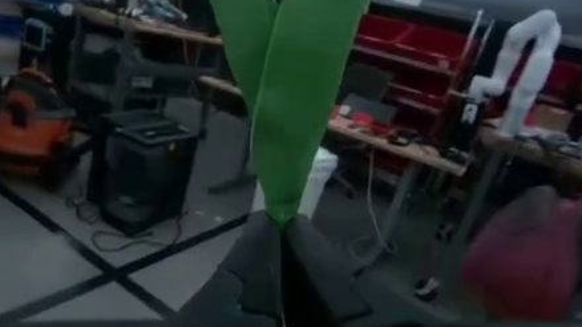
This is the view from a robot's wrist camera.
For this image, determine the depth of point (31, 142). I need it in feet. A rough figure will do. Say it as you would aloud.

seven feet

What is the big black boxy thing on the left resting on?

It is resting on the floor.

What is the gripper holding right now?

A green, leaf-like strip

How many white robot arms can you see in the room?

There is one white robot arm.

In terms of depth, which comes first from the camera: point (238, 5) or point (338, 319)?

point (338, 319)

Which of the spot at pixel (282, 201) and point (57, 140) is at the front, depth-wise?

the spot at pixel (282, 201)

